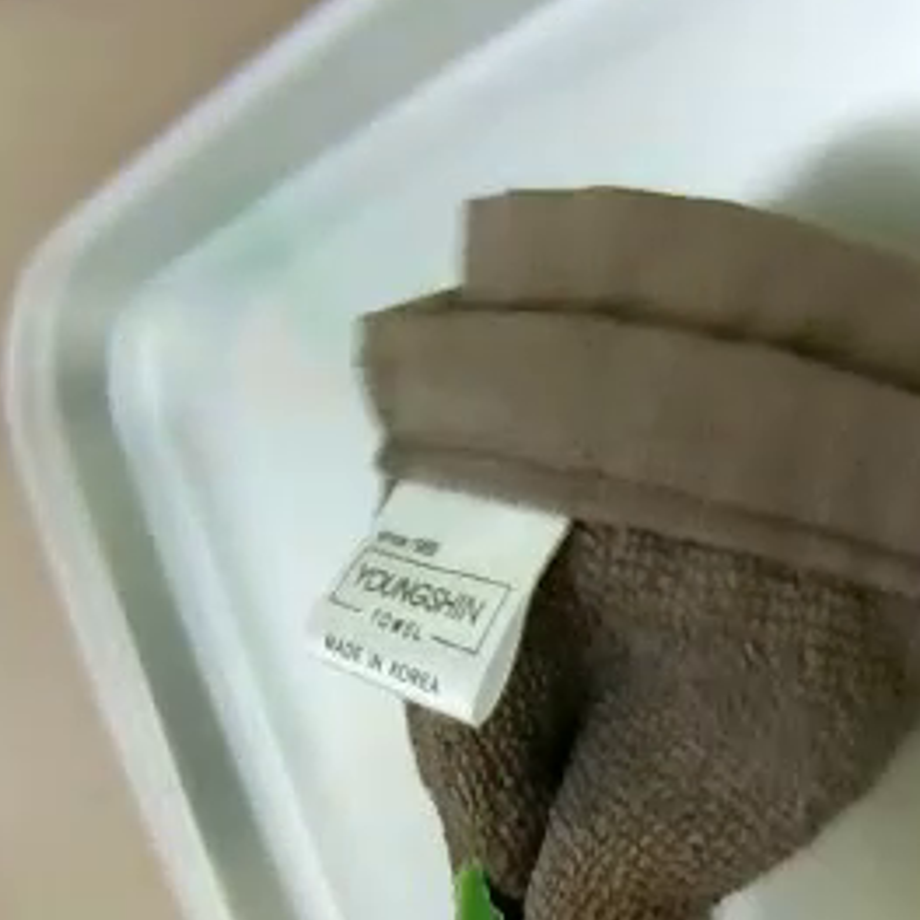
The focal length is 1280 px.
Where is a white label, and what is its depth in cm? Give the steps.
Pixel: (421, 613)
Edge pixels: (392, 686), (468, 498)
Apparent span = sqrt((468 - 392)^2 + (686 - 498)^2) = 203 px
True span ≈ 2.0 cm
Depth = focal length * true span / apparent span = 1280 * 2.0 / 203 = 12.6 cm
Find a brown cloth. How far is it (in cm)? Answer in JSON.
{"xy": [816, 449], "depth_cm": 11.2}
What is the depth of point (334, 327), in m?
0.287
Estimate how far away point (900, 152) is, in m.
0.196
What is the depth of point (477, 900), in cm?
12.6
